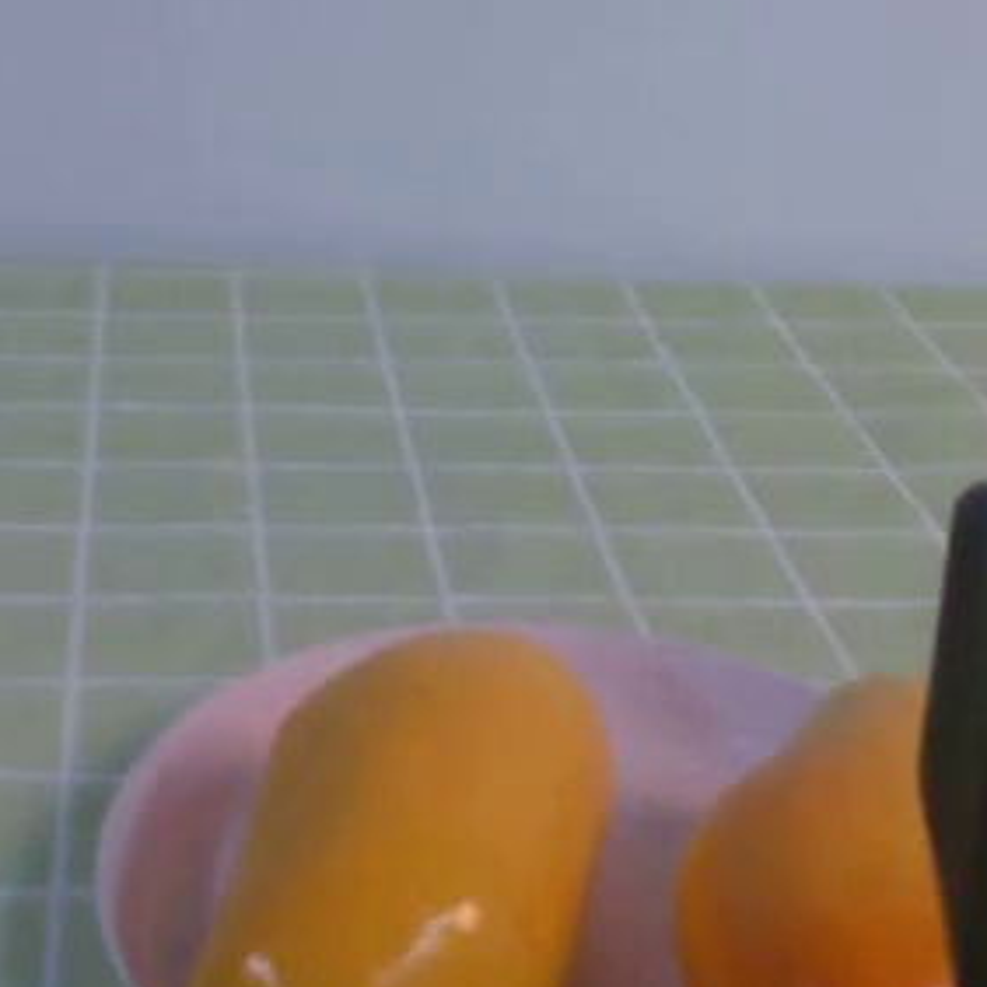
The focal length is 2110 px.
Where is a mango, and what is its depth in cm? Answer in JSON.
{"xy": [432, 817], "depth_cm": 37.4}
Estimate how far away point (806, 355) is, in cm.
72.8
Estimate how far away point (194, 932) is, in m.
0.41
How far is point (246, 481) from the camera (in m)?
0.62
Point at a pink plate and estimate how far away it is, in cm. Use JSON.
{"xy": [694, 712], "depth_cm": 49.0}
